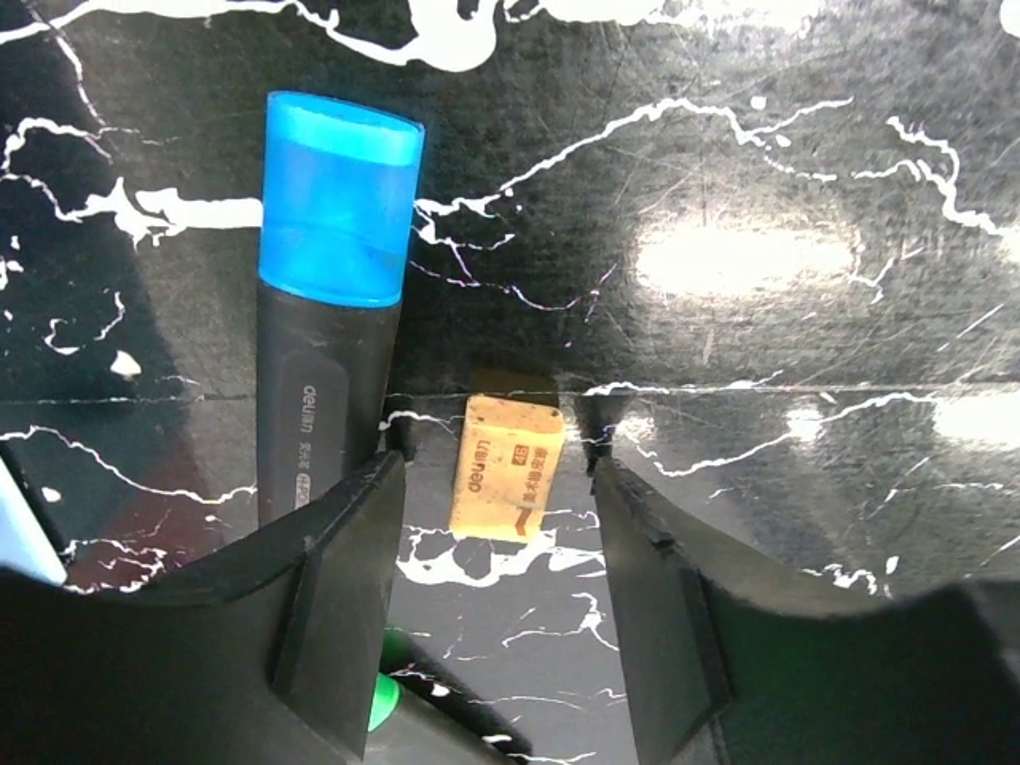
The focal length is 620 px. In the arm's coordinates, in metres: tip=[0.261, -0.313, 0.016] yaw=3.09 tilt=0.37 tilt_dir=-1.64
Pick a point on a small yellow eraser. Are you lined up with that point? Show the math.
Small yellow eraser: at (512, 442)
Spot straight below the gripper: (504, 468)
Error right in the image ≈ 0.001 m
Error up in the image ≈ 0.012 m
Image right, in the arm's axes = (cos(yaw), sin(yaw)) = (cos(3.09), sin(3.09)) = (-0.999, 0.052)
Image up, in the arm's axes = (-sin(yaw), cos(yaw)) = (-0.052, -0.999)
Move = error right * image right + error up * image up = 0.001 * (-0.999, 0.052) + 0.012 * (-0.052, -0.999) = (-0.002, -0.012) m
Goal = tip + move = (0.261, -0.313) + (-0.002, -0.012) = (0.259, -0.325) m
Length of the move = sqrt((-0.002)^2 + (-0.012)^2) = 0.012 m
Lined up (within 0.02 m)? 0.012 < 0.02, so yes
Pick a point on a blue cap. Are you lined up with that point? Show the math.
Blue cap: at (341, 160)
Spot straight below the gripper: (504, 468)
Error right in the image ≈ -0.028 m
Error up in the image ≈ 0.072 m
Image right, in the arm's axes = (cos(yaw), sin(yaw)) = (cos(3.09), sin(3.09)) = (-0.999, 0.052)
Image up, in the arm's axes = (-sin(yaw), cos(yaw)) = (-0.052, -0.999)
Move = error right * image right + error up * image up = -0.028 * (-0.999, 0.052) + 0.072 * (-0.052, -0.999) = (0.024, -0.073) m
Goal = tip + move = (0.261, -0.313) + (0.024, -0.073) = (0.285, -0.386) m
Length of the move = sqrt(0.024^2 + (-0.073)^2) = 0.077 m
Lined up (within 0.02 m)? 0.077 >= 0.02, so no
